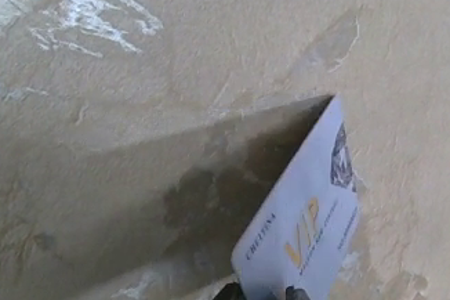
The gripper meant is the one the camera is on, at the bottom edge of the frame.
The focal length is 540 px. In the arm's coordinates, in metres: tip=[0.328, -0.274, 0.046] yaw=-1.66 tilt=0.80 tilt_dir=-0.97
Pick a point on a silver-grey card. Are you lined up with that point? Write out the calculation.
Silver-grey card: at (304, 221)
Going straight down, the gripper lands at: (264, 293)
Error right in the image ≈ 0.022 m
Error up in the image ≈ 0.012 m
Image right, in the arm's axes = (cos(yaw), sin(yaw)) = (cos(-1.66), sin(-1.66)) = (-0.089, -0.996)
Image up, in the arm's axes = (-sin(yaw), cos(yaw)) = (0.996, -0.089)
Move = error right · image right + error up · image up = 0.022 · (-0.089, -0.996) + 0.012 · (0.996, -0.089) = (0.010, -0.023) m
Target = tip + move = (0.328, -0.274) + (0.010, -0.023) = (0.338, -0.297) m
Distance to move = √(0.010² + (-0.023)²) = 0.025 m
Lined up (within 0.02 m)? 0.025 ≥ 0.02, so no
